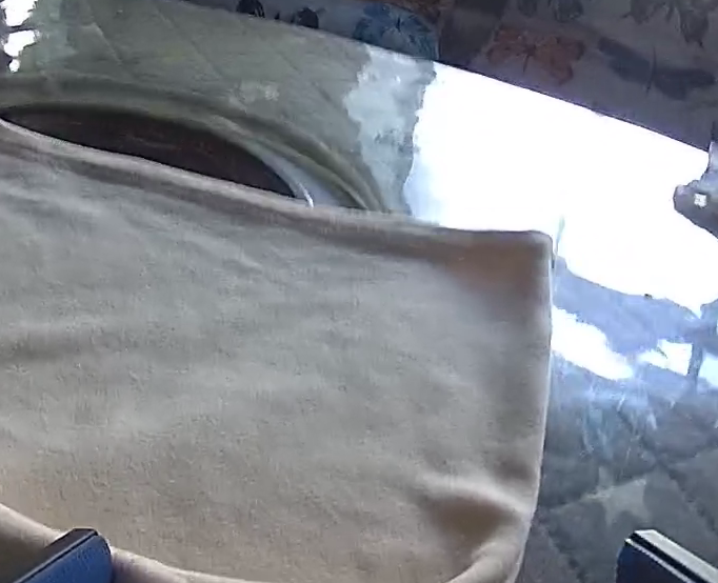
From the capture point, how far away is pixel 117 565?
5.62 inches

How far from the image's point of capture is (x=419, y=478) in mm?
205

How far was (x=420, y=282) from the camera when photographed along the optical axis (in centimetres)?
29.1

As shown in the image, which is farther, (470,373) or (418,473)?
(470,373)

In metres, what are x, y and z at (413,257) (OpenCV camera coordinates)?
(0.021, -0.014, 0.307)

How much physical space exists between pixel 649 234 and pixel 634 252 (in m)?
0.030

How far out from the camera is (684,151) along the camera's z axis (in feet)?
1.722

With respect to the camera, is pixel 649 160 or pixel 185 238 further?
pixel 649 160

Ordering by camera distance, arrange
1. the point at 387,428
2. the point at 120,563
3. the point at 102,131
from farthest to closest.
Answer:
the point at 102,131, the point at 387,428, the point at 120,563

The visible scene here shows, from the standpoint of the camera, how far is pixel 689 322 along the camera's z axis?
1.046 ft

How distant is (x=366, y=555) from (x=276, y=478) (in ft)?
0.107

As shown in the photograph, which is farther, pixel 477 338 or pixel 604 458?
pixel 477 338

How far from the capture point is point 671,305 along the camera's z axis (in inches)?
12.87

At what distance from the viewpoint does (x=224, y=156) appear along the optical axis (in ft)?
1.231

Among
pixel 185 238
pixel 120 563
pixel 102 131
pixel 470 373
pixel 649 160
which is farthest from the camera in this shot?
pixel 649 160

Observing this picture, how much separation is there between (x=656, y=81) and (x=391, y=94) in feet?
4.374

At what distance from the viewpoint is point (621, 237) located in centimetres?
37.5

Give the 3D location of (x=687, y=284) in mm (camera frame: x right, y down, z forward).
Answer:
(156, -5, 349)

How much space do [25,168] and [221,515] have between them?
0.698 feet

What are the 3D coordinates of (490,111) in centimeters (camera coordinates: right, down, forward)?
(8.5, -11.9, 50.0)

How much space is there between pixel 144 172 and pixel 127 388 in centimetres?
14.3

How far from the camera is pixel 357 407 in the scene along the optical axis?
0.747 feet

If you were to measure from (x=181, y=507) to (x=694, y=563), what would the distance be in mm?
122
